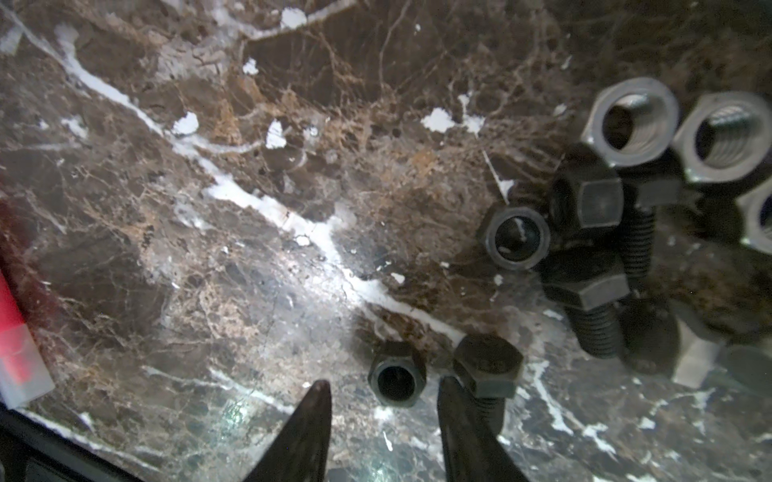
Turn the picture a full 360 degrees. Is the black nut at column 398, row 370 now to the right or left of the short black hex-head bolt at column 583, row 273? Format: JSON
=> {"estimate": "left"}
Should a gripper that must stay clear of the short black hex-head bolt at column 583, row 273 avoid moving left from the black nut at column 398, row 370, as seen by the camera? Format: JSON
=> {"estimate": "no"}
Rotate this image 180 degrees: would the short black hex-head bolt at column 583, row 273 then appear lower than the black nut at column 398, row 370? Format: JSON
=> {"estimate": "yes"}
